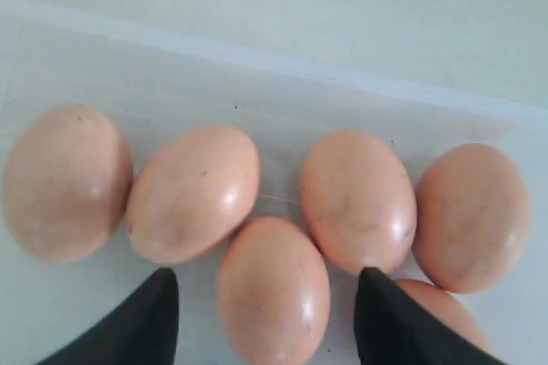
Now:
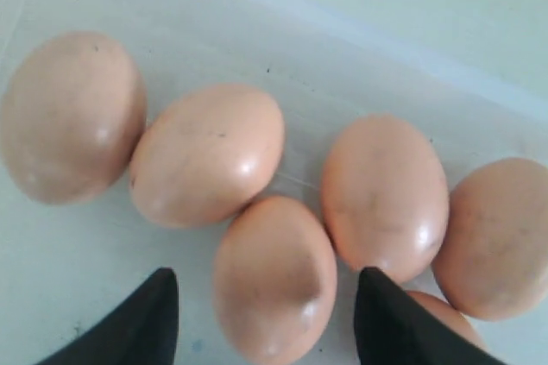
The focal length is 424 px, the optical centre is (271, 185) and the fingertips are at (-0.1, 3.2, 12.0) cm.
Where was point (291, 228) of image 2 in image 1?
[280, 243]
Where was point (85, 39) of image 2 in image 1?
[68, 111]
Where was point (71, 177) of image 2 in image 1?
[73, 235]
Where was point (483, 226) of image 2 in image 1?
[448, 209]
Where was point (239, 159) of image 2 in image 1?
[223, 190]
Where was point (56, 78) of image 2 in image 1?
[48, 150]
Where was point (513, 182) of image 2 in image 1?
[466, 166]
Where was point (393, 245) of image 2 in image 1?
[372, 241]
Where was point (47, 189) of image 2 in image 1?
[51, 249]
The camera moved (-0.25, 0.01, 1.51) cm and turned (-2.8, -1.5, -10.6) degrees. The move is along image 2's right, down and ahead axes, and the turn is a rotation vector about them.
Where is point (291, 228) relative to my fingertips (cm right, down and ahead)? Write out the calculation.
In image 1: (280, 243)
Lens distortion: small
Without the rotation = (280, 243) rotated by (2.8, 1.5, 10.6) degrees = (282, 224)
Parallax in x = 282 − 291 = -9 px, too small to triangulate
Estimated depth ≈ 13.5 cm
Right of the camera = (x − centre x) × depth / focal length = (291 − 271) × 13.5 / 424 = 0.6 cm
Down from the camera = (y − centre y) × depth / focal length = (228 − 185) × 13.5 / 424 = 1.4 cm
Offset = (right, down, depth) − fingertips = (0.6, 1.4, 13.5) − (-0.1, 3.2, 12.0) = (0.7, -1.8, 1.5) cm
If I closed now, would that point be between the fingertips? no
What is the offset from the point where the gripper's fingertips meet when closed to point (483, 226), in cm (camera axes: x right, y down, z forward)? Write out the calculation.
In image 1: (448, 209)
Lens distortion: small
Without the rotation = (448, 209) rotated by (2.8, 1.5, 10.6) degrees = (455, 222)
Parallax in x = 455 − 483 = -28 px
Pixels from centre = 455 − 271 = 184 px
Depth = (focal length × move right − pixels from centre × move ahead) / parallax = (424 × (-0.25) − 184 × 1.51) / (-28) = (-106 − 277.84) / (-28) = -383.84 / (-28) = 13.7 cm
Right of the camera = (x − centre x) × depth / focal length = (483 − 271) × 13.7 / 424 = 6.8 cm
Down from the camera = (y − centre y) × depth / focal length = (226 − 185) × 13.7 / 424 = 1.3 cm
Offset = (right, down, depth) − fingertips = (6.8, 1.3, 13.7) − (-0.1, 3.2, 12.0) = (6.9, -1.9, 1.7) cm
If I closed now, would that point be between the fingertips? no
